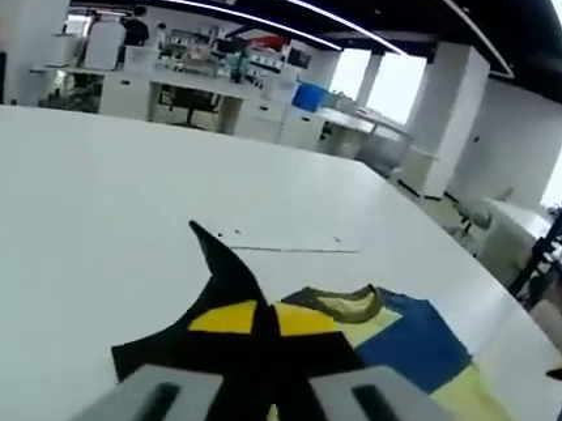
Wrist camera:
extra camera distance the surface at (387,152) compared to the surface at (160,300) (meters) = 2.33
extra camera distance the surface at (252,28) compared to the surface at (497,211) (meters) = 4.02
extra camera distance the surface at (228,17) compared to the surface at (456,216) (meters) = 1.70
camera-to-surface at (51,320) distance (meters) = 0.20
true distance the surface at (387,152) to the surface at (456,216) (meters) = 2.16
